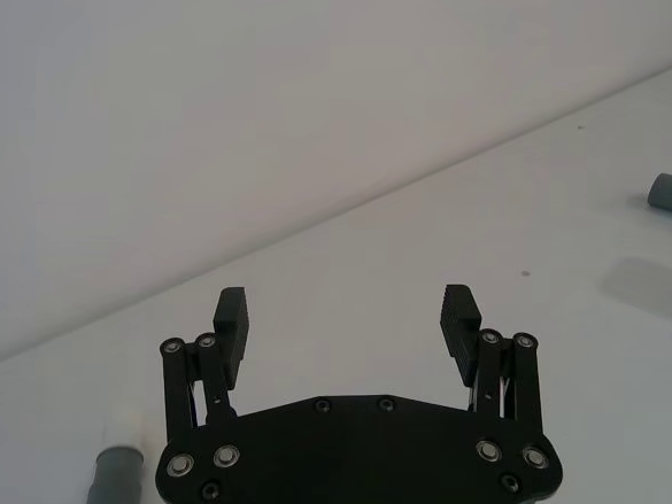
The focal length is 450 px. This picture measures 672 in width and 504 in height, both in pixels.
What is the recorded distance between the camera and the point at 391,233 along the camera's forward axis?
40.1 cm

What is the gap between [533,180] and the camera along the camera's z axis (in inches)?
17.28

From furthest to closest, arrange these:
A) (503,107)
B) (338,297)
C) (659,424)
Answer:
1. (503,107)
2. (338,297)
3. (659,424)

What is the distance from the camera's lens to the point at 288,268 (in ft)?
1.251

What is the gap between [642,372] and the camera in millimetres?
269

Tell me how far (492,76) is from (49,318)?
461mm

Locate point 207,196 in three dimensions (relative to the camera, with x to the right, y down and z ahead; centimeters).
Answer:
(-10.5, -4.5, 36.6)

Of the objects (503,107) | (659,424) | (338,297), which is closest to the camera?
(659,424)

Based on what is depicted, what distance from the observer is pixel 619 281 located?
1.053 feet

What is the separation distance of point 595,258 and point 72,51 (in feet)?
1.258

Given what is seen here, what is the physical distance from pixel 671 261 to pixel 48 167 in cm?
44.3

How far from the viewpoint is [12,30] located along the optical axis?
9.72 inches

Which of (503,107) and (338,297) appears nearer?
(338,297)

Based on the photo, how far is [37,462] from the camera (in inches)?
11.08

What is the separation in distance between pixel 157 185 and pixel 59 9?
126 millimetres

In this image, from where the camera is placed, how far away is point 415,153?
45.8cm

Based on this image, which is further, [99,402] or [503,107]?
[503,107]

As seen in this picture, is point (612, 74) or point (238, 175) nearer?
point (238, 175)

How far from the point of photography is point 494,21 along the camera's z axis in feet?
1.392

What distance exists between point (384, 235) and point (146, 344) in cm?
21.4

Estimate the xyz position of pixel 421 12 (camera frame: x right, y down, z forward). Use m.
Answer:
(0.071, -0.202, 0.378)

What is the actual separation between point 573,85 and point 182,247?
0.472 metres

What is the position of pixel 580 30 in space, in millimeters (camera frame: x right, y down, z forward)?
(265, -240, 488)
